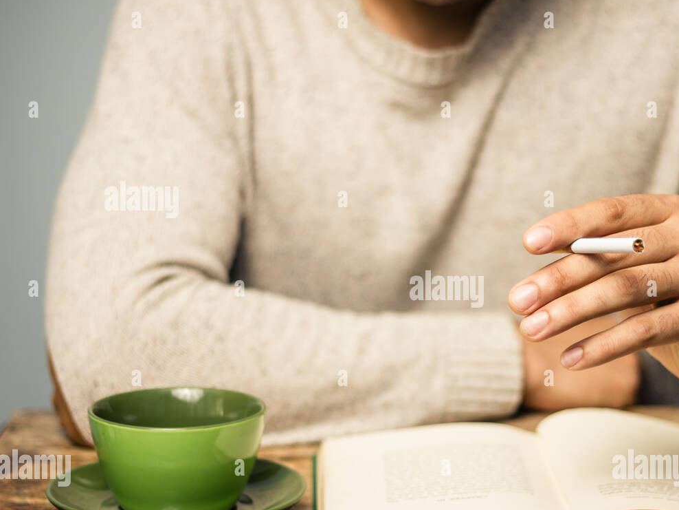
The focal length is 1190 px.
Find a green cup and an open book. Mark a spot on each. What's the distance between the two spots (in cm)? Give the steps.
Green cup: at (177, 450), depth ≈ 62.4 cm
Open book: at (539, 491), depth ≈ 67.9 cm
Difference across the image ≈ 19.6 cm
Depth difference = 67.9 - 62.4 = 5.5 cm
Straight-line distance = sqrt(difference across the image^2 + depth difference^2) = sqrt(19.6^2 + 5.5^2) = 20.4 cm
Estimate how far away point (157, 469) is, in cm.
62.4
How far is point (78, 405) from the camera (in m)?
0.819
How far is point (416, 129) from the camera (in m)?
1.002
